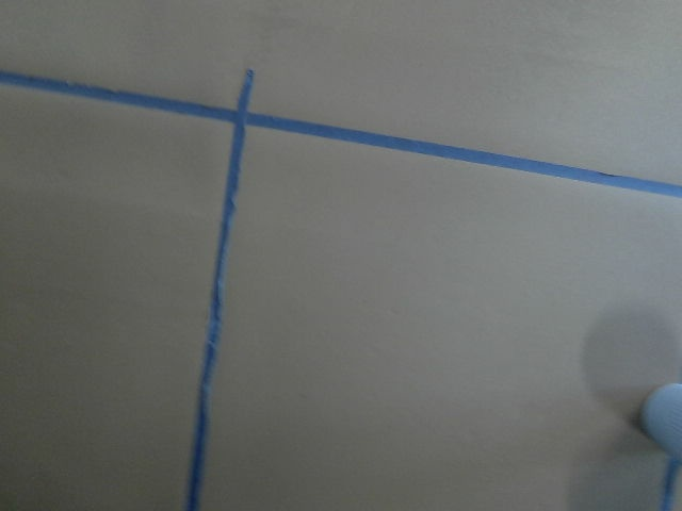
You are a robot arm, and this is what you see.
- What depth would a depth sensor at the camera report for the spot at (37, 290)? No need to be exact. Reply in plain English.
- From the viewpoint of this photo, the spot at (37, 290) is 39 centimetres away.
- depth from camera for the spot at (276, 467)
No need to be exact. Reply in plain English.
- The camera sees the spot at (276, 467) at a depth of 40 centimetres.
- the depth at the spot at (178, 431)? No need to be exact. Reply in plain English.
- Looking through the camera, the spot at (178, 431) is about 40 centimetres away.
